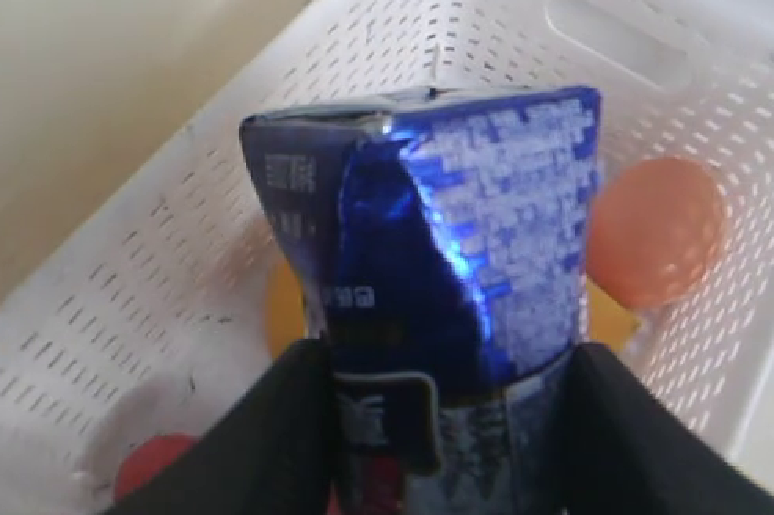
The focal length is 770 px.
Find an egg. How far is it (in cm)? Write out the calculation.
Pixel: (658, 220)
Endpoints: (657, 159), (657, 306)
Span in the image = 306 - 159 = 147 px
Actual span ≈ 5.0 cm
Depth = focal length · actual span / span in the image = 770 · 5.0 / 147 = 26.2 cm
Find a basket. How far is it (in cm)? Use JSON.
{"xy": [127, 343], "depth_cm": 21.0}
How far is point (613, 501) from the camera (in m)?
0.09
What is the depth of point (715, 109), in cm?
25.2
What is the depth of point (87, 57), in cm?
18.1
